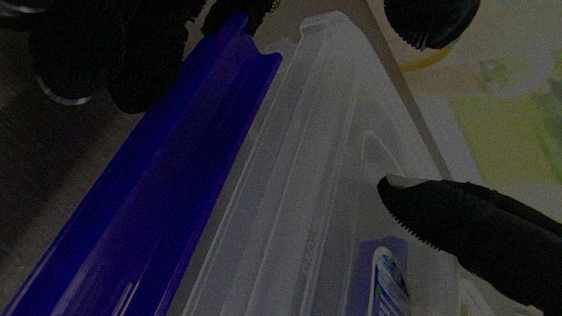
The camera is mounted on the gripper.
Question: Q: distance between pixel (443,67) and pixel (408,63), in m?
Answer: 0.04

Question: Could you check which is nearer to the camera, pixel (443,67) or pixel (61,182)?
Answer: pixel (61,182)

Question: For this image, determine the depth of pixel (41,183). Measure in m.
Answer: 0.11

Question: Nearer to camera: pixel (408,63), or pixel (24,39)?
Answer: pixel (24,39)

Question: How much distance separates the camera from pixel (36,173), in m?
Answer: 0.11

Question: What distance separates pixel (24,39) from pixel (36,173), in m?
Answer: 0.04

